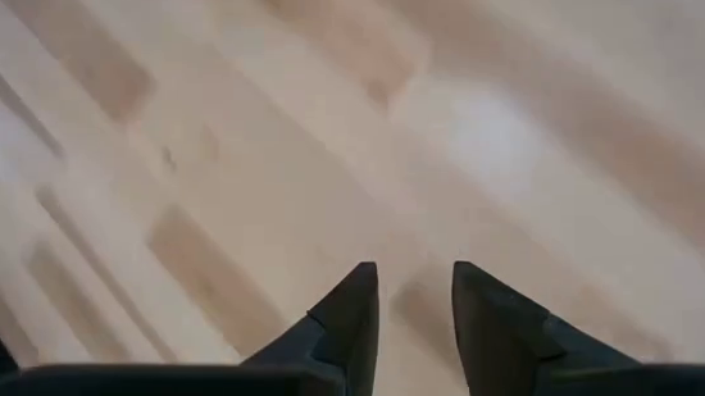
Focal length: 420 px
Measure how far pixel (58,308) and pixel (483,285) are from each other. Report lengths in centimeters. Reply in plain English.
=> As the crow flies, pixel (58,308) to pixel (483,285) is 34.1 centimeters.
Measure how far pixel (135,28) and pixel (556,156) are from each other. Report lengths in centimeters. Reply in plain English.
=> As the crow flies, pixel (135,28) to pixel (556,156) is 30.9 centimeters.
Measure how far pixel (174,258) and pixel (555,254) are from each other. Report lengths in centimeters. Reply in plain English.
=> As the crow flies, pixel (174,258) to pixel (555,254) is 24.0 centimeters.
